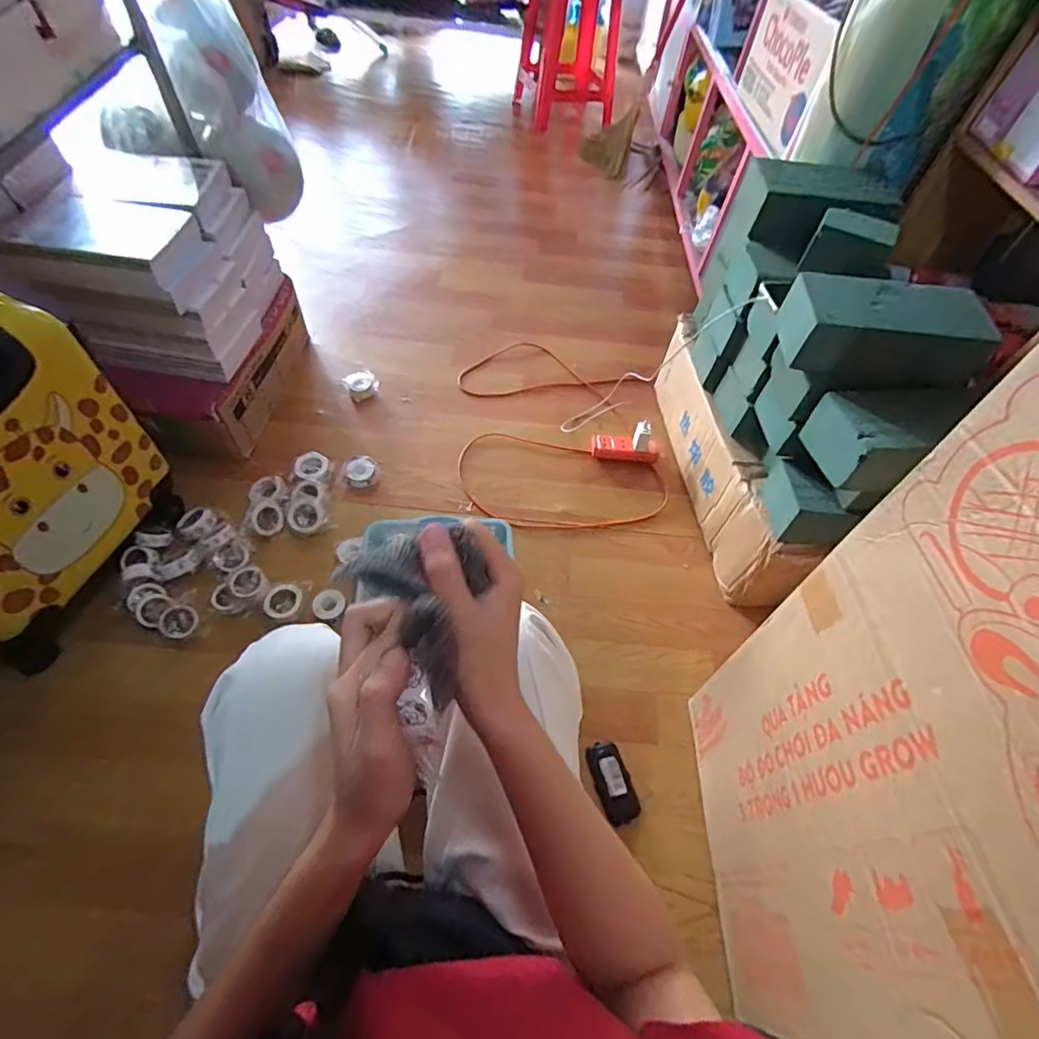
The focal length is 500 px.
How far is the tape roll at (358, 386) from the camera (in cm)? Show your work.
Endpoints: (346, 392), (375, 375)
Real size: about 7.5 cm
Size in the image = sqrt((375 - 346)^2 + (392 - 375)^2) = 34 px
Depth = focal length * real size / size in the image = 500 * 7.5 / 34 = 110.3 cm
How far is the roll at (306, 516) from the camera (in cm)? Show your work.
Endpoints: (285, 516), (325, 516)
Real size: about 7.4 cm
Size in the image = 325 - 285 = 40 px
Depth = focal length * real size / size in the image = 500 * 7.4 / 40 = 92.5 cm
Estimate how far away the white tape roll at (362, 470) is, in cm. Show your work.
Endpoints: (343, 472), (377, 472)
Real size: about 6.9 cm
Size in the image = 377 - 343 = 34 px
Depth = focal length * real size / size in the image = 500 * 6.9 / 34 = 101.5 cm
